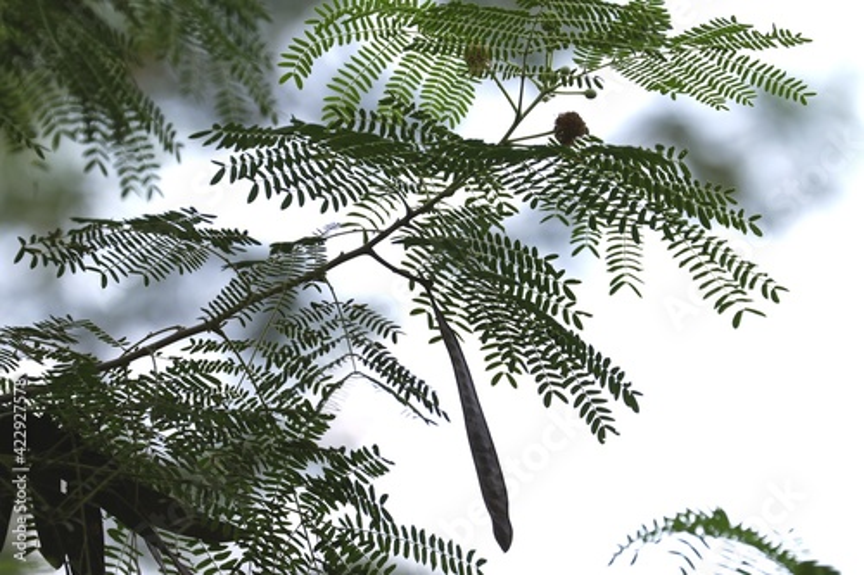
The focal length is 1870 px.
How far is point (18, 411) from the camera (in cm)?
109.8
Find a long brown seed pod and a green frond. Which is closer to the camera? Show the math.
Long brown seed pod: at (477, 435), depth ≈ 107.2 cm
Green frond: at (135, 246), depth ≈ 120.4 cm
Compare the depths: 107.2 < 120.4
Closer to the camera: long brown seed pod
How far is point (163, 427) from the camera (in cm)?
108.0
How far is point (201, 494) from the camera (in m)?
1.065
